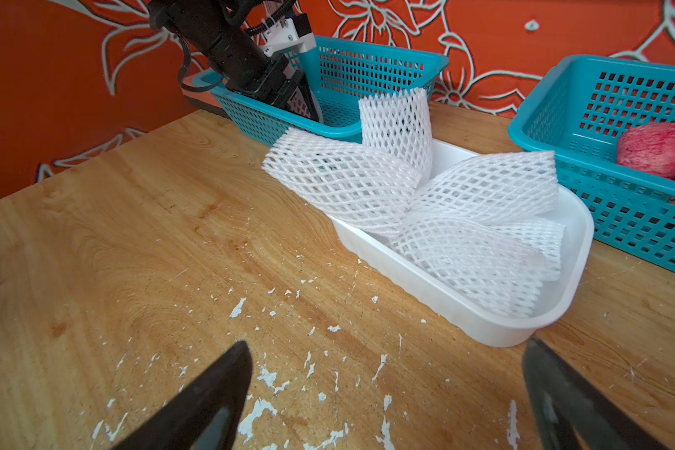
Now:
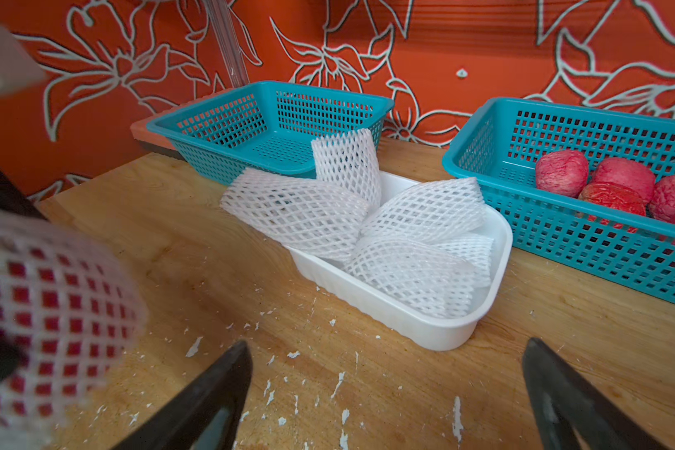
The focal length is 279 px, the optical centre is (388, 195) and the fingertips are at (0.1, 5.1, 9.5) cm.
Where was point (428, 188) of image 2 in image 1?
[493, 161]
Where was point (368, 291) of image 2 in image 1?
[415, 272]
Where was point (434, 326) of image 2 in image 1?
[494, 322]
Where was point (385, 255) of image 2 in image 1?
[438, 235]
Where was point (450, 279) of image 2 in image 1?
[516, 271]
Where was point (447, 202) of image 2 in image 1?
[516, 179]
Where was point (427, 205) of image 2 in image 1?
[490, 182]
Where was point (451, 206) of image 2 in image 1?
[520, 185]
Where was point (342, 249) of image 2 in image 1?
[390, 224]
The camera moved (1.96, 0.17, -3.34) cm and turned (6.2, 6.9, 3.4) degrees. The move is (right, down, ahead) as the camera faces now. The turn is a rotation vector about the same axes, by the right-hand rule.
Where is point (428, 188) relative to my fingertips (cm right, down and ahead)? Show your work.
Match in image 1: (493, 161)
Lens distortion: small
Corrected for the turn = (493, 161) rotated by (-6.2, -6.9, -3.4) degrees = (454, 187)
Disparity in x = 454 - 428 = 26 px
Pixels from centre = 454 - 388 = 66 px
Depth = (focal length · move right - pixels from centre · move ahead) / disparity = (279 · 1.96 - 66 · (-3.34)) / 26 = (546.84 - (-220.44)) / 26 = 767.28 / 26 = 29.5 cm
Right of the camera = (x - centre x) · depth / focal length = (428 - 388) · 29.5 / 279 = 4.2 cm
Down from the camera = (y - centre y) · depth / focal length = (188 - 195) · 29.5 / 279 = -0.7 cm
From the fingertips = (right, down, depth) - fingertips = (4.2, -0.7, 29.5) - (0.1, 5.1, 9.5) = (4.1, -5.8, 20.0) cm
Would the fingertips close on that exact spot? no
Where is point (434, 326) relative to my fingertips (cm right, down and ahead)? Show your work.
Match in image 1: (494, 322)
Lens distortion: small
Corrected for the turn = (494, 322) rotated by (-6.2, -6.9, -3.4) degrees = (470, 349)
Disparity in x = 470 - 434 = 36 px
Pixels from centre = 470 - 388 = 82 px
Depth = (focal length · move right - pixels from centre · move ahead) / disparity = (279 · 1.96 - 82 · (-3.34)) / 36 = (546.84 - (-273.88)) / 36 = 820.72 / 36 = 22.8 cm
Right of the camera ≈ 3.7 cm
Down from the camera ≈ 10.0 cm
From the fingertips = (right, down, depth) - fingertips = (3.7, 10.0, 22.8) - (0.1, 5.1, 9.5) = (3.6, 4.9, 13.3) cm
Would the fingertips close on that exact spot? no
